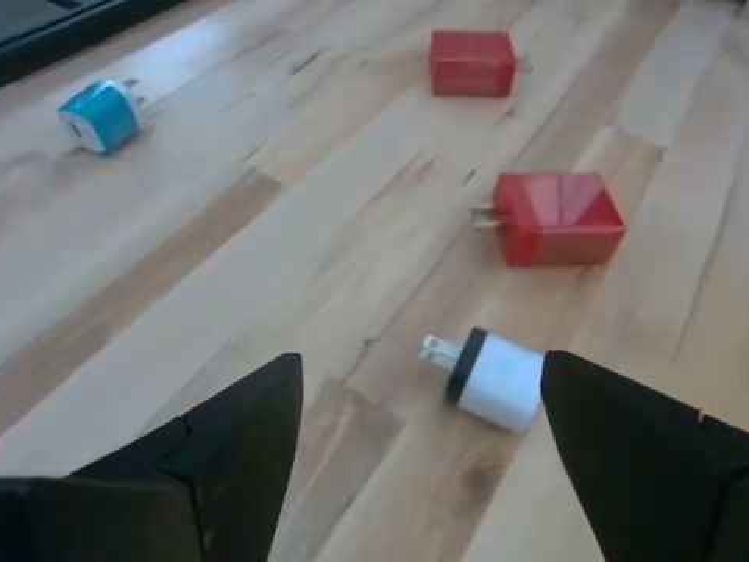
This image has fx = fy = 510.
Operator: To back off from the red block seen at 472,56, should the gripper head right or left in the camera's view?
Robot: Left
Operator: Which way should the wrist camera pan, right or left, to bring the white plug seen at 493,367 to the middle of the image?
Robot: Right
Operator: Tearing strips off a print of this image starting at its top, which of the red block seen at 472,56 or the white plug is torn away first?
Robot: The red block
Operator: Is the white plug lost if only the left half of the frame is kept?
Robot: Yes
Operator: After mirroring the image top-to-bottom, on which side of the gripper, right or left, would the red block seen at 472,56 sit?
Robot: Right
